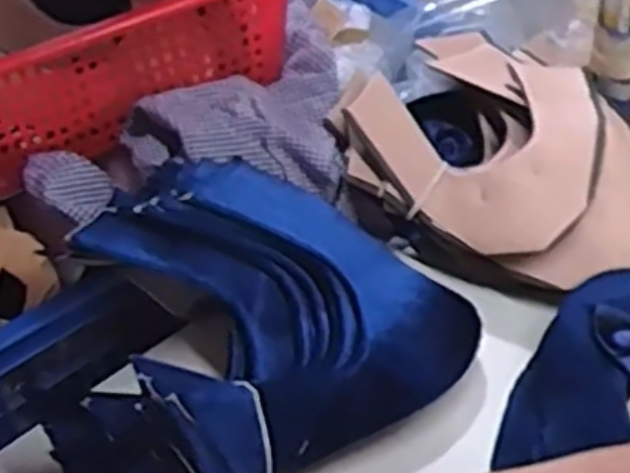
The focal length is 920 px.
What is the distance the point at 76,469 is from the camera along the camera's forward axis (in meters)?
0.539

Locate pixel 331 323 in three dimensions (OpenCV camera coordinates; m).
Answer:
(0.011, 0.061, 0.637)

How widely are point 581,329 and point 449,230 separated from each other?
128mm

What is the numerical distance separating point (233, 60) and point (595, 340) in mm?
347

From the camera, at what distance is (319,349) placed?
630 mm

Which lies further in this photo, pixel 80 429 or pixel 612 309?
pixel 612 309

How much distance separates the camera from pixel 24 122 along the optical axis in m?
0.654

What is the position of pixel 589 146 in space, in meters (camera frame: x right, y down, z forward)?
(0.203, -0.067, 0.683)

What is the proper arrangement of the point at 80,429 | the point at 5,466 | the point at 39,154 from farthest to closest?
the point at 39,154 > the point at 5,466 > the point at 80,429

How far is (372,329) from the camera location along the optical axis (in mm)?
632

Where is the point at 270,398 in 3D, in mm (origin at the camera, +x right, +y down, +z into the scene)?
(-29, 104, 588)

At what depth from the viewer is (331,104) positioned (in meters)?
0.731

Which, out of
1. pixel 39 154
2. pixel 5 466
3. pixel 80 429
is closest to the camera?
pixel 80 429

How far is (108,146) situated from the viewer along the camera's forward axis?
71.4cm

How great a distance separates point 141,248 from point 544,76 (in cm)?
35.9

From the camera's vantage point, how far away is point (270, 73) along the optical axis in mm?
760

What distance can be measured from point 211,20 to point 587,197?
30.6 centimetres

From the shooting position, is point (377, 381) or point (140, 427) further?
point (377, 381)

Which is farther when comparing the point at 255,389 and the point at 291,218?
the point at 291,218

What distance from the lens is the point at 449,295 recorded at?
66.6 cm

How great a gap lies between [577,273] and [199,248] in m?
0.274

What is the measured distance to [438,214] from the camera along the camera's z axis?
2.286ft

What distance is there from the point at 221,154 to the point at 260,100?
7.1cm
